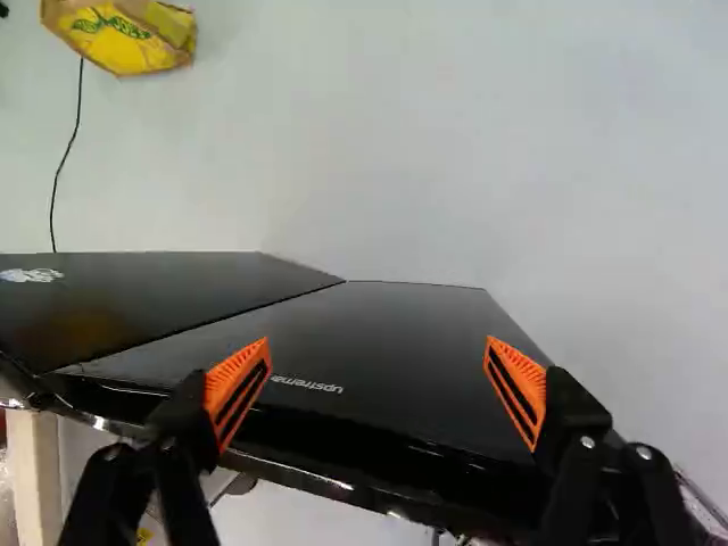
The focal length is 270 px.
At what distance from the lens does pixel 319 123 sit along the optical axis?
3.127 ft

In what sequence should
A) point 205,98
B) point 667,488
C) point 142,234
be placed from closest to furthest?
point 667,488, point 205,98, point 142,234

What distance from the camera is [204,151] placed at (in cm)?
109.3

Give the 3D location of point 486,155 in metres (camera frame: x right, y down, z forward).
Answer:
(0.339, -0.396, 0.828)

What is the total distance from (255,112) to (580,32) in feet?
3.502

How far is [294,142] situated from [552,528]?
1138 mm

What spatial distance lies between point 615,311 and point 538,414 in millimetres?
910

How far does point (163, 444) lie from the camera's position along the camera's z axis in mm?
101

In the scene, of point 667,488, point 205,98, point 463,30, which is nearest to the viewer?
point 667,488

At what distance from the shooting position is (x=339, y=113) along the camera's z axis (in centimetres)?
93.1

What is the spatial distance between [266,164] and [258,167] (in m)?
0.038

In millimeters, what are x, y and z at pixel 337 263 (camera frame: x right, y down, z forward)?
(-139, -79, 994)

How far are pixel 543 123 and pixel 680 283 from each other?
0.592 metres

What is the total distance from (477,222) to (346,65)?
27.09 inches

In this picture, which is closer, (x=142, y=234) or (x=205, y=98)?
(x=205, y=98)

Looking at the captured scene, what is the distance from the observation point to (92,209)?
1.302 metres

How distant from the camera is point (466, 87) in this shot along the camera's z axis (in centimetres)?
82.2

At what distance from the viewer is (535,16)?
757mm

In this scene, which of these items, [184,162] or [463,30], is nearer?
[463,30]

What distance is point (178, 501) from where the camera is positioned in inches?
3.31

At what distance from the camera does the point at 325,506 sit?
111.2cm

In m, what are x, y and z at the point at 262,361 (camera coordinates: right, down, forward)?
(-0.074, 0.050, 0.178)
